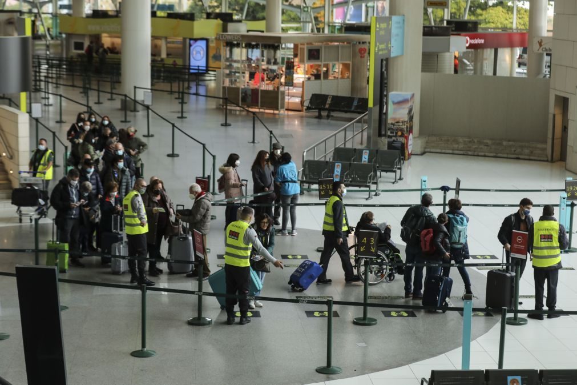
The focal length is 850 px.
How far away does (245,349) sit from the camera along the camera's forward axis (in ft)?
32.8

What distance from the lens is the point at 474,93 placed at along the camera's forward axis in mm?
27281

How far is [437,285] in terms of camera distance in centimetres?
1146

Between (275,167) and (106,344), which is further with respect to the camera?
(275,167)

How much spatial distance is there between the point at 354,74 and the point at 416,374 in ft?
89.8

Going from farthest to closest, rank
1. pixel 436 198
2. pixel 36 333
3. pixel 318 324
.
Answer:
pixel 436 198, pixel 318 324, pixel 36 333

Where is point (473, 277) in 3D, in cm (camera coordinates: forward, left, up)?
(1332, -290, -133)

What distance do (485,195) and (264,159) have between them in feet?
22.3

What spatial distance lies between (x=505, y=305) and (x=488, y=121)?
54.7 ft

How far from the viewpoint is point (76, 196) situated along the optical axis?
44.1 ft

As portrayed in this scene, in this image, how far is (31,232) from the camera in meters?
15.5

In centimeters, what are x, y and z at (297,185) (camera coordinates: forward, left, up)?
(1603, -17, 12)

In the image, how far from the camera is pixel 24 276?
6590 millimetres

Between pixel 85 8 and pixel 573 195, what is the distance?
69.3 meters

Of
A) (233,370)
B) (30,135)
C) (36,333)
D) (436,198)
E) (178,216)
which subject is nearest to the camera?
(36,333)

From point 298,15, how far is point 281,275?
6060 cm

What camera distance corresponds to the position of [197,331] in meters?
10.6

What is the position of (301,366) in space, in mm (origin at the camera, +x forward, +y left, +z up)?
(9531, -141, -1951)

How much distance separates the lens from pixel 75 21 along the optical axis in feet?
162

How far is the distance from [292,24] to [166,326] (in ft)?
174

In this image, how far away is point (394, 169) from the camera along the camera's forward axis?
21797 millimetres

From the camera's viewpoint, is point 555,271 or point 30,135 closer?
point 555,271

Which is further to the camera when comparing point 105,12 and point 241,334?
point 105,12
